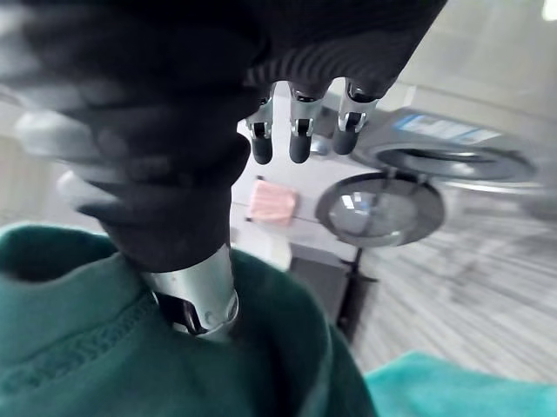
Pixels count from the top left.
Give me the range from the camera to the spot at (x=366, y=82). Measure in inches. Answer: Approximately 3.2 inches.
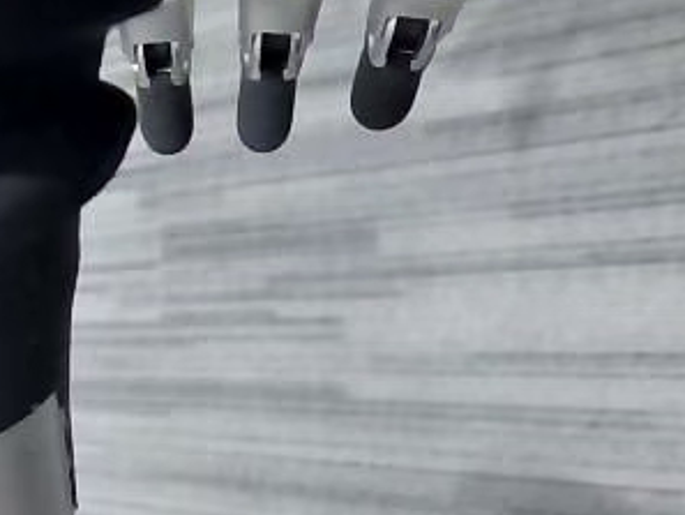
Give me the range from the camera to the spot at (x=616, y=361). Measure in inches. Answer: Approximately 22.2 inches.
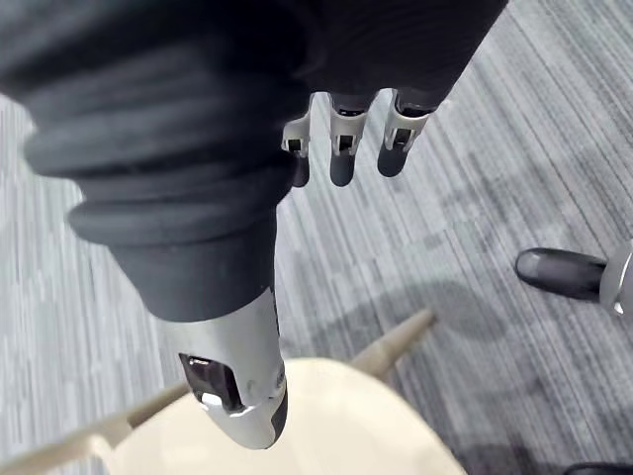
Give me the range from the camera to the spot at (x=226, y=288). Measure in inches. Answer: Approximately 2.0 inches.
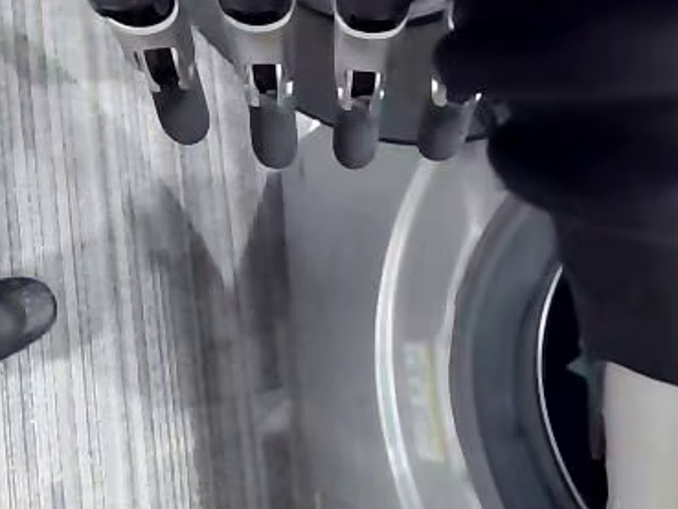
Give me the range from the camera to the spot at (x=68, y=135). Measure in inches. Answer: Approximately 23.5 inches.
